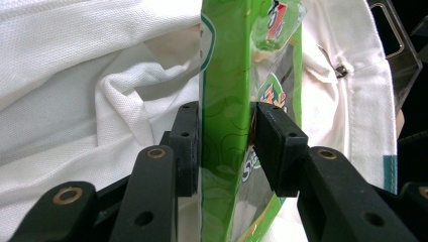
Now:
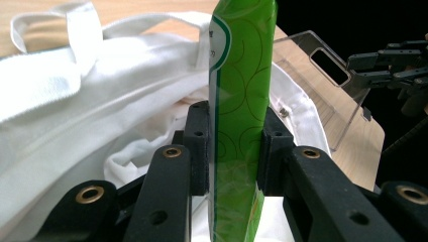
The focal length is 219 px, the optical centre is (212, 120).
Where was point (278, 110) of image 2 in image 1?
[334, 66]
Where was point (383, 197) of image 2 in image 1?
on the gripper
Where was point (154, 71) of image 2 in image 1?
out of view
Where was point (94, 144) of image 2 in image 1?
[82, 52]
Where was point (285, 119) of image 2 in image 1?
[339, 80]
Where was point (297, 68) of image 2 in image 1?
hidden
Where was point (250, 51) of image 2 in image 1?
moved
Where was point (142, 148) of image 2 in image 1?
[152, 76]
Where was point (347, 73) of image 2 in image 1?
[402, 43]
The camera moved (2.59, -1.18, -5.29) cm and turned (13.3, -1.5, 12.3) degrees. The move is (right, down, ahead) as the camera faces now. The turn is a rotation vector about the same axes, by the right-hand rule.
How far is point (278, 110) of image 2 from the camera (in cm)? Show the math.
In image 1: (334, 66)
Lens distortion: small
With the camera's turn undone = (334, 66) rotated by (-13.3, 1.5, -12.3) degrees = (328, 93)
Parallax in x = 328 - 278 = 50 px
Pixels from centre = 328 - 212 = 116 px
Depth = (focal length * move right - pixels from centre * move ahead) / parallax = (219 * 2.59 - 116 * (-5.29)) / 50 = (567.21 - (-613.64)) / 50 = 1180.85 / 50 = 23.6 cm
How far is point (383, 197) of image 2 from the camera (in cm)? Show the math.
In image 1: it moves with the camera, so can't triangulate
Depth by eye ≈ 6.3 cm
